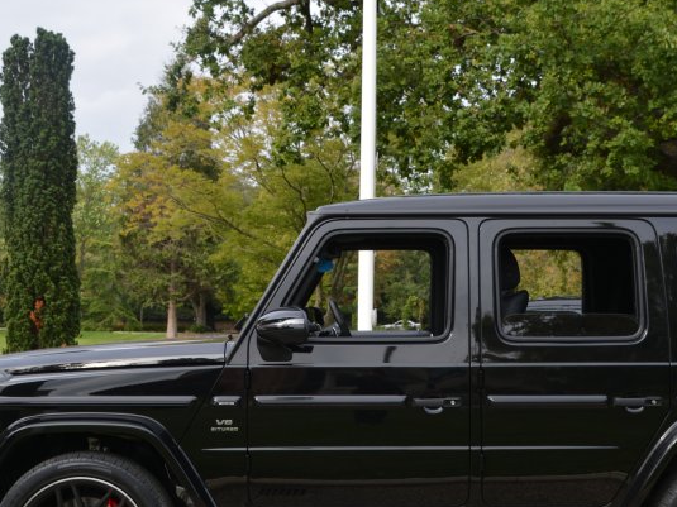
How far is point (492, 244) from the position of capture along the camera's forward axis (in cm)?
566

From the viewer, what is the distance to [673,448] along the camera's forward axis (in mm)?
5404

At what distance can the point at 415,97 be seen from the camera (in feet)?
63.9

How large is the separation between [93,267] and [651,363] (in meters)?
67.2

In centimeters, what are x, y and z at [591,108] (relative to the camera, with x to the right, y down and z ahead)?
(403, -232, 1805)

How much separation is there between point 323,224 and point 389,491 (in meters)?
1.33

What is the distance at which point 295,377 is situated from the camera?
217 inches

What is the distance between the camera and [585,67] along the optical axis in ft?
60.5

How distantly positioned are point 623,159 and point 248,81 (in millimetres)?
13046

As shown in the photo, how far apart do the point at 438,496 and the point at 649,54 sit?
13810 millimetres

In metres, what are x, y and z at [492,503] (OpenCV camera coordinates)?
(0.75, 1.21, 5.49)

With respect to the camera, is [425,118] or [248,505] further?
[425,118]

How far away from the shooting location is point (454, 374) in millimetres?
5497

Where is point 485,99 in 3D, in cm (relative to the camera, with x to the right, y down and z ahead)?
(246, -258, 1903)

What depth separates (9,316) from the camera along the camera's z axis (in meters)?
29.3

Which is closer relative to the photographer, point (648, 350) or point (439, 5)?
point (648, 350)

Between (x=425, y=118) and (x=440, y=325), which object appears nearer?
(x=440, y=325)

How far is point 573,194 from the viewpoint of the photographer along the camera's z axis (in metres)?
5.80

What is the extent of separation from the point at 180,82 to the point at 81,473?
1808 cm

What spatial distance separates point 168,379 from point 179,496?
569mm

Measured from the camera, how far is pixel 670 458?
17.8 feet
